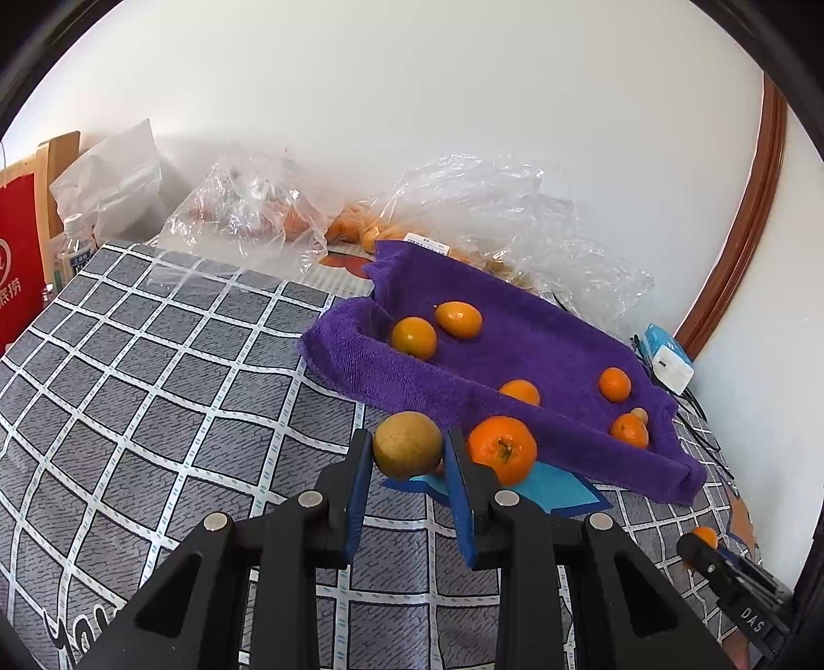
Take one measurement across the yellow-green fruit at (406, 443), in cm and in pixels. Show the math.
Physical size: about 2.4 cm
Edge pixels: (399, 413), (415, 475)
Size in the image = sqrt((415 - 399)^2 + (475 - 413)^2) = 64 px
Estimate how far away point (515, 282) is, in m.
0.377
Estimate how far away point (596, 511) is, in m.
0.180
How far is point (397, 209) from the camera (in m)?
0.377
